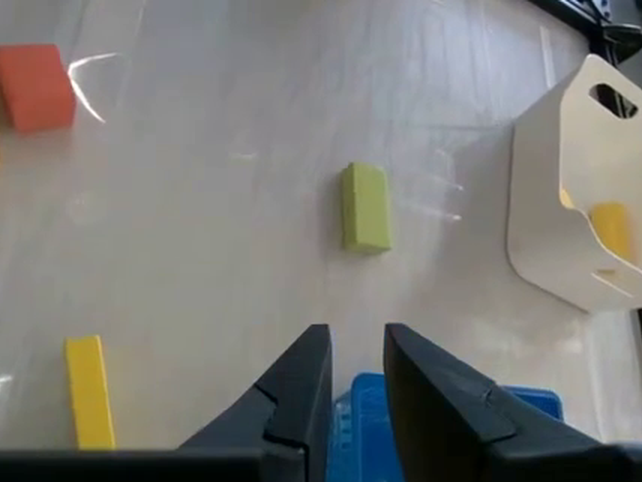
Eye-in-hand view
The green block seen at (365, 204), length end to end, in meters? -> around 0.065 meters
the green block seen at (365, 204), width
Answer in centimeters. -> Probably around 3.4 centimeters.
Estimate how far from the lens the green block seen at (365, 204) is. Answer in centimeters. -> That's 33.2 centimeters.
